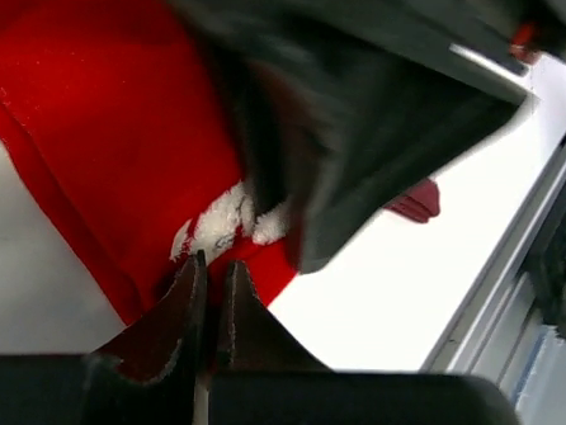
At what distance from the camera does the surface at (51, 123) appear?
12.1 cm.
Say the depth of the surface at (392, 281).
23.4 cm.
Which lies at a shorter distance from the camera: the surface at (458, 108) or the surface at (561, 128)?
The surface at (458, 108).
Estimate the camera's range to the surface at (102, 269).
13.1 cm.
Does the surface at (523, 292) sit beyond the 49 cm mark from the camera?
No.
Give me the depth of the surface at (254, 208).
15.5 cm.
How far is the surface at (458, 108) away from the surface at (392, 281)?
12.6 cm.
